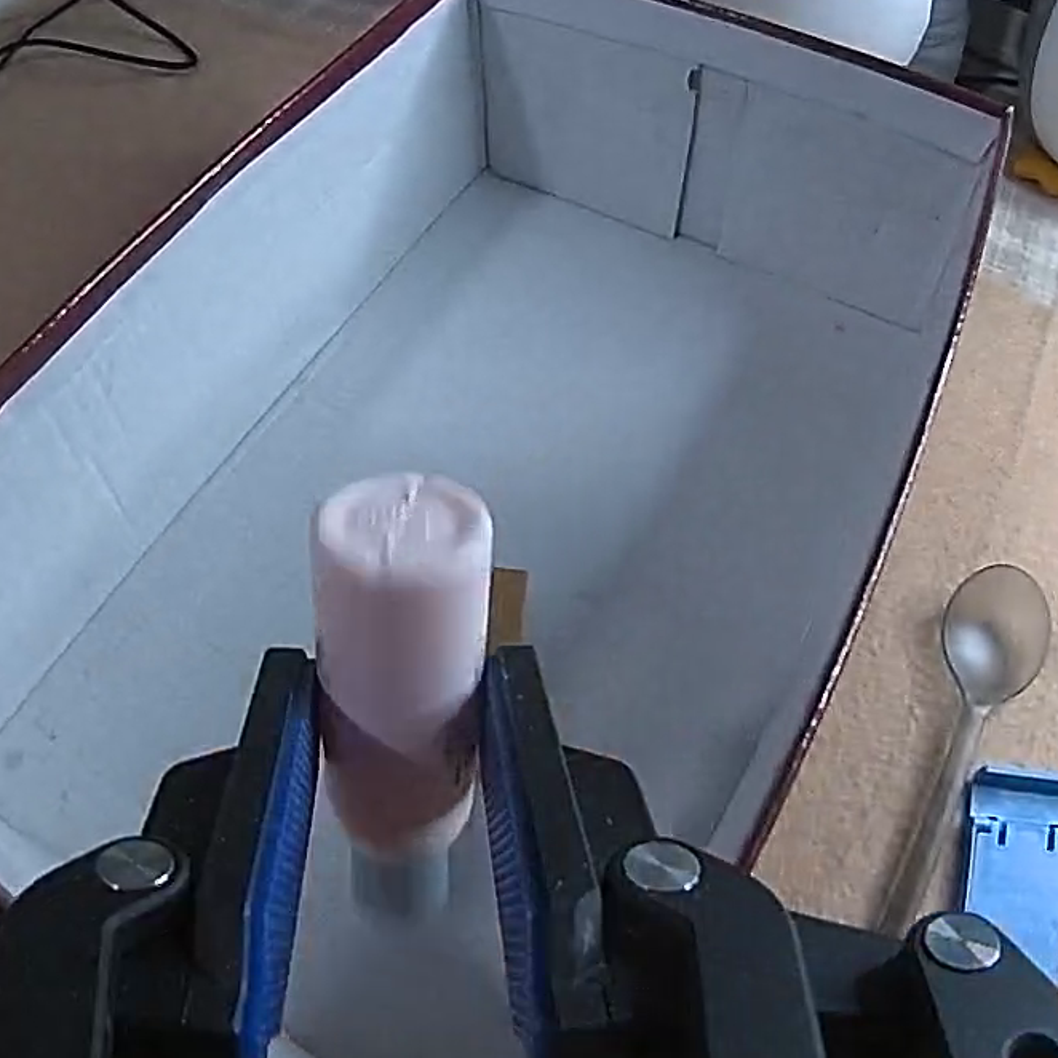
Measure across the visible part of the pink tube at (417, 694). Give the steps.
True size ≈ 1.9 cm
Endpoints: (320, 694), (477, 694)
Size in the image = 477 - 320 = 157 px
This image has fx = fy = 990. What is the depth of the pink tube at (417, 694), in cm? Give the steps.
Depth = focal length · true size / size in the image = 990 · 1.9 / 157 = 12.0 cm
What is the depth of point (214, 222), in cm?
26.0
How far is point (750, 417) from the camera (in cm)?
31.1
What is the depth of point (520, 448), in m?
0.312
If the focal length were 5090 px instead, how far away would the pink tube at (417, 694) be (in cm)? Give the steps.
Depth = focal length · true size / size in the image = 5090 · 1.9 / 157 = 61.6 cm
